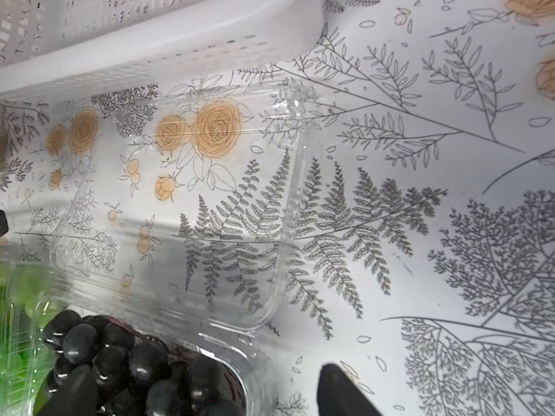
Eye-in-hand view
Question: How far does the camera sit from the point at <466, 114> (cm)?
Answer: 18.6cm

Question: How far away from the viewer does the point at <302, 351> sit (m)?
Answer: 0.201m

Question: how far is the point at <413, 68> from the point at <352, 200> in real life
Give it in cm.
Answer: 7.1cm

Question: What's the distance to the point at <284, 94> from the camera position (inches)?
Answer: 8.6in

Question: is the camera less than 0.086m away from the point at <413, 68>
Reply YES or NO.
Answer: NO

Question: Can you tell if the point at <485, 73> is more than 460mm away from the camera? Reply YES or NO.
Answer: NO

